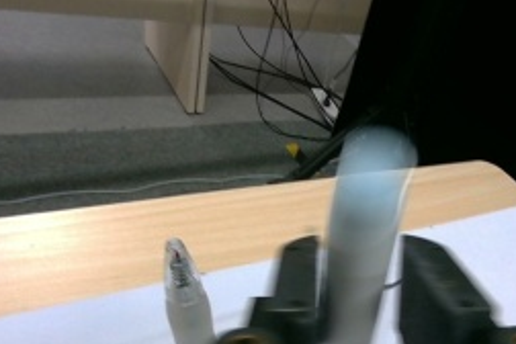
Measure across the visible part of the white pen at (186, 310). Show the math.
Actual span ≈ 1.0 cm
Endpoints: (169, 315), (209, 306)
Span in pixels = sqrt((209 - 169)^2 + (315 - 306)^2) = 41 px
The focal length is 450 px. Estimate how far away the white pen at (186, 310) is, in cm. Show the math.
Depth = focal length * actual span / span in pixels = 450 * 1.0 / 41 = 11.0 cm
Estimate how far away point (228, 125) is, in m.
1.64
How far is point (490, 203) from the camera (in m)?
0.47
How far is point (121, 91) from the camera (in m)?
1.62
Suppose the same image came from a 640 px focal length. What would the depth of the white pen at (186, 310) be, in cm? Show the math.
Depth = focal length * actual span / span in pixels = 640 * 1.0 / 41 = 15.6 cm
